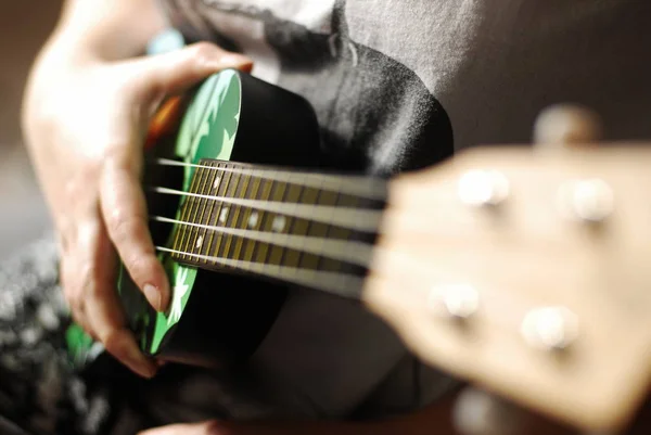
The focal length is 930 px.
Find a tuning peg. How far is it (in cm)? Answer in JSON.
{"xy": [566, 127], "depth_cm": 25.8}
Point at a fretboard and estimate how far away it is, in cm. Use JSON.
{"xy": [280, 222], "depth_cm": 34.0}
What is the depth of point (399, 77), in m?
0.38
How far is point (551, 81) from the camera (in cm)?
36.5
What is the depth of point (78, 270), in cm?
45.4
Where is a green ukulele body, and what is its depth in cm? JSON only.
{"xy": [199, 293], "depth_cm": 40.0}
